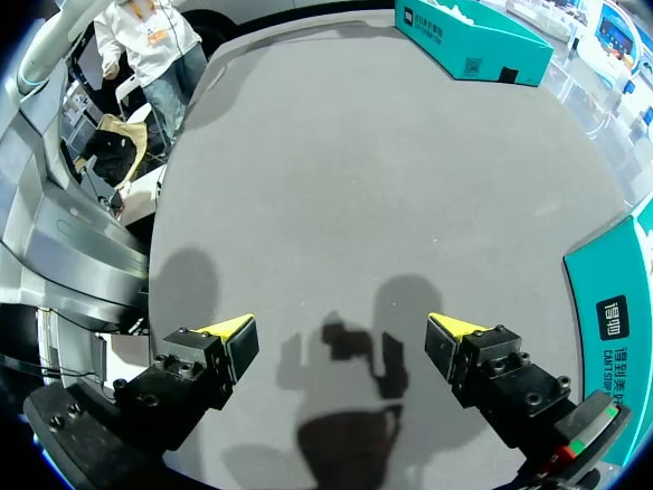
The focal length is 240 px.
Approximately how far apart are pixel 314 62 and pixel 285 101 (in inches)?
6.48

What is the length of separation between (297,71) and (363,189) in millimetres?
361

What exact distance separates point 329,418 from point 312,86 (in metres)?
0.530

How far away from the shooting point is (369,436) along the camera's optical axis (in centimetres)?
19.1

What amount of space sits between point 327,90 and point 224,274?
0.366 metres

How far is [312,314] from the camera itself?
250 mm

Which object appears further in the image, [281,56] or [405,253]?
[281,56]

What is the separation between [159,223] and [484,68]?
2.311 feet

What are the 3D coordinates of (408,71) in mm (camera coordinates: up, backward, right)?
(361, -373, 167)

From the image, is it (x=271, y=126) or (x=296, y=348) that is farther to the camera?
(x=271, y=126)

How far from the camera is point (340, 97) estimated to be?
14.30 inches

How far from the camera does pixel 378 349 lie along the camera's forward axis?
22.6cm

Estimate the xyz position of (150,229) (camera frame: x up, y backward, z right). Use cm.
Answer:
(4.6, -68.3, -63.8)

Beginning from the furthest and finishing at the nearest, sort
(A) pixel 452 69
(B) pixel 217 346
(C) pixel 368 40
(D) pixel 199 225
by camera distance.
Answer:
(C) pixel 368 40
(A) pixel 452 69
(D) pixel 199 225
(B) pixel 217 346

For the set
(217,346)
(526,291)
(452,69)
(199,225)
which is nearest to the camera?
(217,346)

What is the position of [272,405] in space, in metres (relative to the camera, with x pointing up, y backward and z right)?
(-0.182, -0.220, -0.064)

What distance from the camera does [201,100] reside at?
456 millimetres

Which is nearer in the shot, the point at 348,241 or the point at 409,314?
the point at 409,314

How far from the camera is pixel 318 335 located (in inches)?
9.51

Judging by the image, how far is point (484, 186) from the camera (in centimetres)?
26.4

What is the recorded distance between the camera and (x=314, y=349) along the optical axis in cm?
23.7

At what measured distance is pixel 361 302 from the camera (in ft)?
0.807

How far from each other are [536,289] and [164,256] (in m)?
0.528
